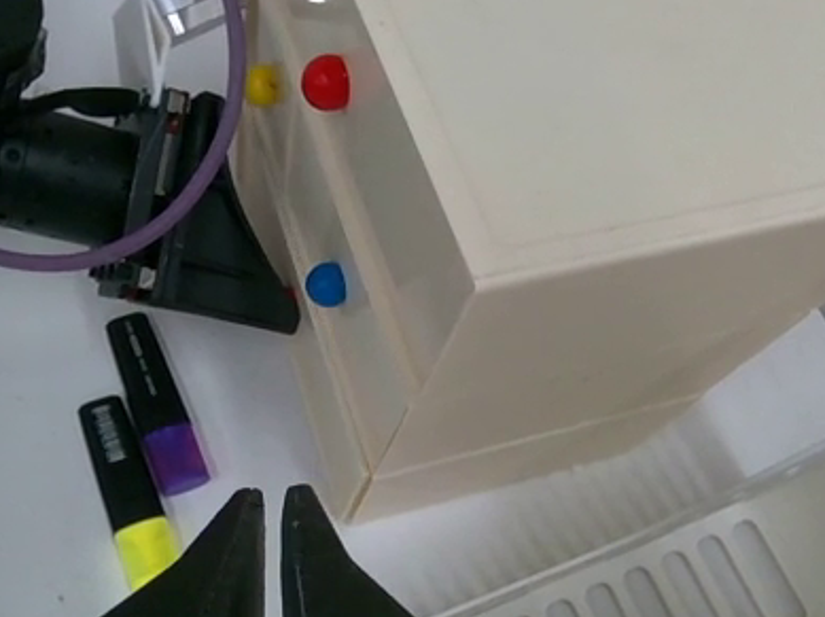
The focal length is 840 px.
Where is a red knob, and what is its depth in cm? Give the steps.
Location: (327, 90)
Edge pixels: (326, 56), (326, 111)
Apparent size = 111 - 56 = 55 px
True size ≈ 1.8 cm
Distance = focal length × true size / apparent size = 840 × 1.8 / 55 = 27.5 cm
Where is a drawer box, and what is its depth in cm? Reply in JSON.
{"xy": [628, 136], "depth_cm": 24.3}
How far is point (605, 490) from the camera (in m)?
0.456
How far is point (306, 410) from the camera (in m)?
0.461
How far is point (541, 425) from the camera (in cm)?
35.6
